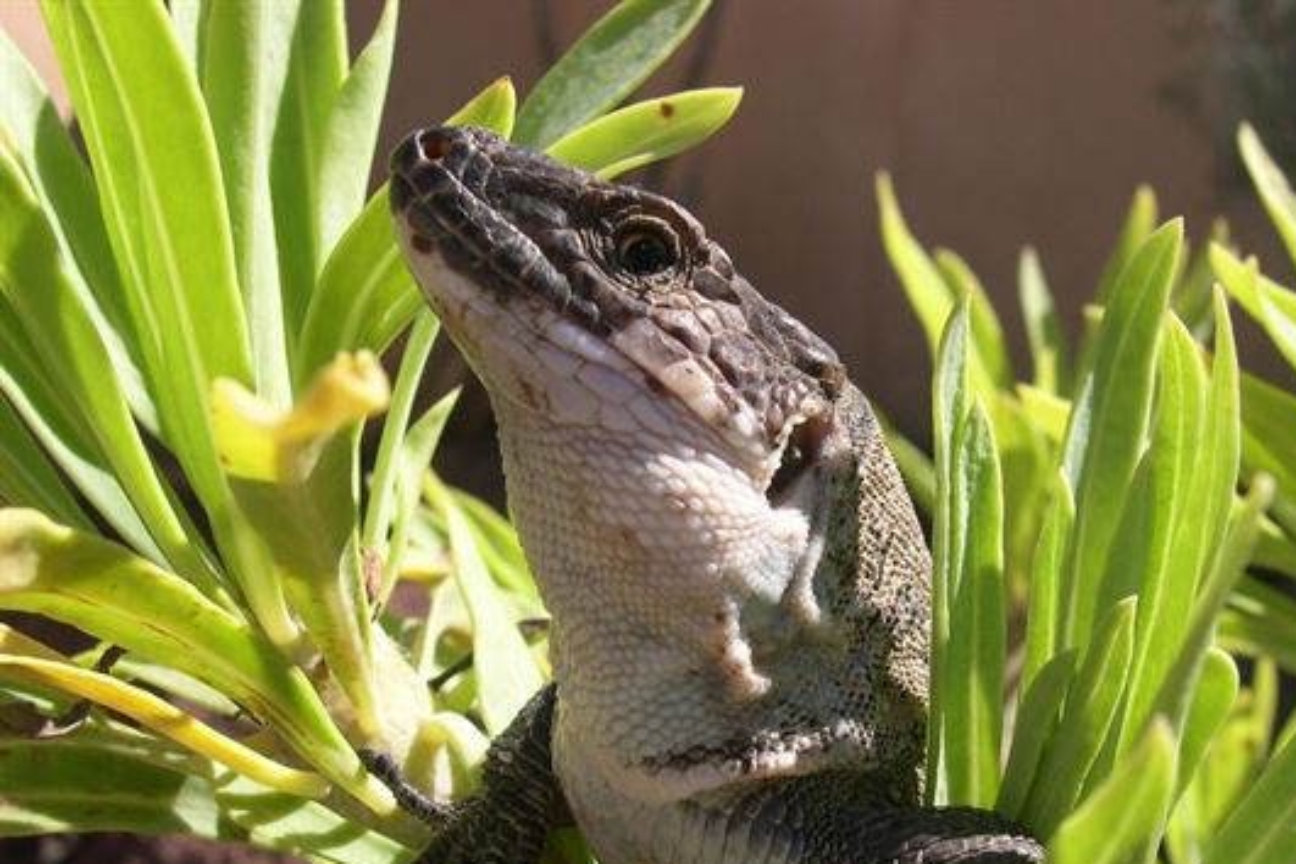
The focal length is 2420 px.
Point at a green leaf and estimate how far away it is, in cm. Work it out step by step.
Location: (967, 584)
Edges: (962, 301), (967, 794)
Span in the image = sqrt((967 - 962)^2 + (794 - 301)^2) = 493 px
Real span: about 5.3 cm
Distance = focal length * real span / span in the image = 2420 * 5.3 / 493 = 26.0 cm
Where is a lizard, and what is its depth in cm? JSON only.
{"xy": [704, 633], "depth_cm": 25.1}
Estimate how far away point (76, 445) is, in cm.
26.6
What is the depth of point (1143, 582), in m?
0.25
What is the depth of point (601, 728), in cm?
24.8
